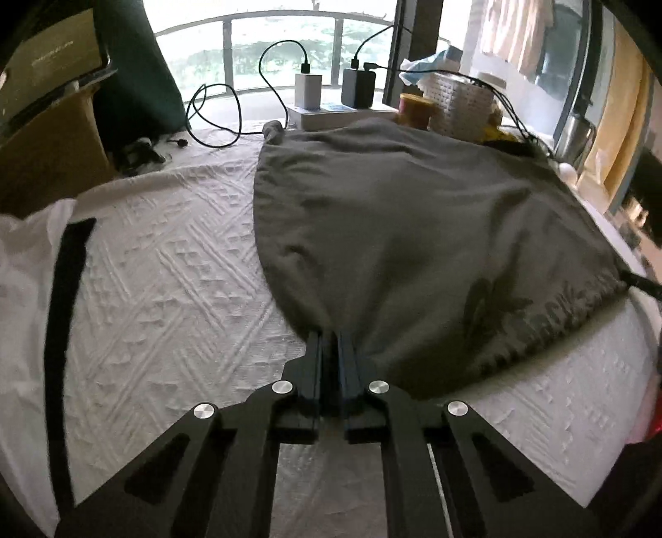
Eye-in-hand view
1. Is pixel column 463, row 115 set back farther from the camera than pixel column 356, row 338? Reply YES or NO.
YES.
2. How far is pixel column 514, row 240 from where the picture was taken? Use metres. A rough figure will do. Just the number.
0.18
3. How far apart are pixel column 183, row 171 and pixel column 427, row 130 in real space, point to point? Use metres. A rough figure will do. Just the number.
0.37
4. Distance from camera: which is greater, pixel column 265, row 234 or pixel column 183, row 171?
pixel column 183, row 171
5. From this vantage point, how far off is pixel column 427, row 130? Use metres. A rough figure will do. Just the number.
0.36
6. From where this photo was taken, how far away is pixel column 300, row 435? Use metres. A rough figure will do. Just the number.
0.06
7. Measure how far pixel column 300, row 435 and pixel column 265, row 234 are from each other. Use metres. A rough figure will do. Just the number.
0.14
